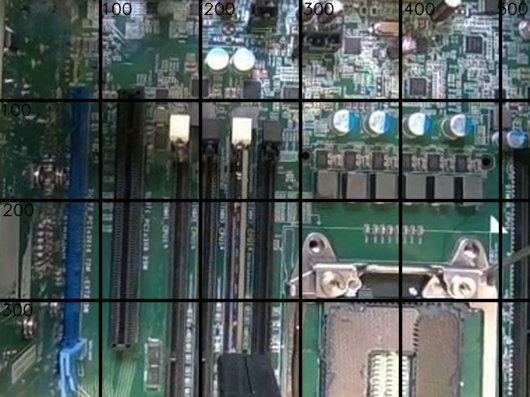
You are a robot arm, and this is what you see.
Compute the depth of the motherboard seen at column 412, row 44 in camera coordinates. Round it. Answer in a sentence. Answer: Along the camera's viewing axis, the motherboard seen at column 412, row 44 is 19 cm out.
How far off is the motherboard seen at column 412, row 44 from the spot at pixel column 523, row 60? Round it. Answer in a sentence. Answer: The distance separating the spot at pixel column 523, row 60 and the motherboard seen at column 412, row 44 is roughly 5 cm.
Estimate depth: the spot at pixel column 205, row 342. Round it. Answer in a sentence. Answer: The camera is separated from the spot at pixel column 205, row 342 by 20 cm.
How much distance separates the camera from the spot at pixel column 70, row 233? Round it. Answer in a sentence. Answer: The depth of the spot at pixel column 70, row 233 is 19 cm.
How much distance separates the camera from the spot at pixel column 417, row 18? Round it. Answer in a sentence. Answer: In this image, the depth of the spot at pixel column 417, row 18 is roughly 20 cm.
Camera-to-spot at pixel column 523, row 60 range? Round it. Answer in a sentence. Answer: The spot at pixel column 523, row 60 is at a depth of 21 cm.
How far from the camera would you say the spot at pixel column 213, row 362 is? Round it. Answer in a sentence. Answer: Along the camera's viewing axis, the spot at pixel column 213, row 362 is 20 cm out.
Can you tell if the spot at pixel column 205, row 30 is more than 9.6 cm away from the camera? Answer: yes
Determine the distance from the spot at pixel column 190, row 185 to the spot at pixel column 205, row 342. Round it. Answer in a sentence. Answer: From the spot at pixel column 190, row 185 to the spot at pixel column 205, row 342 it is 6 cm.
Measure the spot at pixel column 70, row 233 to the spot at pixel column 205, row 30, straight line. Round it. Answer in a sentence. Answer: The spot at pixel column 70, row 233 and the spot at pixel column 205, row 30 are 9 cm apart.
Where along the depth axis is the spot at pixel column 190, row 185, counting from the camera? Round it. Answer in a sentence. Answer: The camera sees the spot at pixel column 190, row 185 at a depth of 19 cm.
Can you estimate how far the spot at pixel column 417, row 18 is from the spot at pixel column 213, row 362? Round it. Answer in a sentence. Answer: As the crow flies, the spot at pixel column 213, row 362 to the spot at pixel column 417, row 18 is 15 cm.
